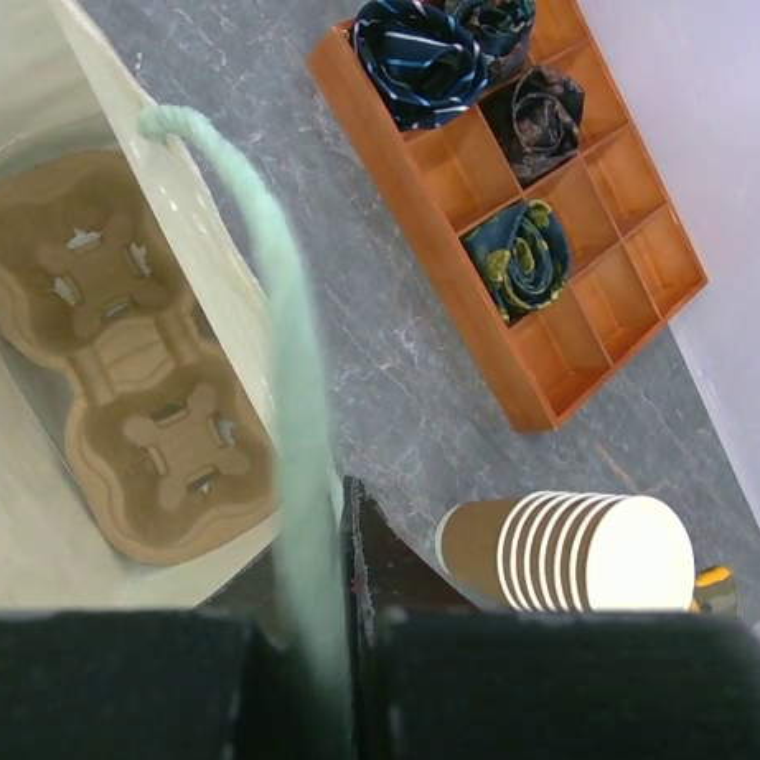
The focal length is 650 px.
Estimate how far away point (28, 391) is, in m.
0.339
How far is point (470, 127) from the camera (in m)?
0.521
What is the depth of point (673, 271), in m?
0.635
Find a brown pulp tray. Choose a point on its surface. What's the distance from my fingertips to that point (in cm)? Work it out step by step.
Where the fingertips would meet: pixel (339, 487), depth ≈ 14.9 cm
Brown pulp tray: pixel (71, 259), depth ≈ 33.9 cm
Ahead = object depth − fingertip depth = 33.9 − 14.9 = 19.0 cm
Right of the fingertips ≈ -14.4 cm
Down from the fingertips ≈ -9.3 cm
Total distance = √(ahead² + right² + down²) = √(19.0² + (-14.4)² + (-9.3)²) = 25.6 cm
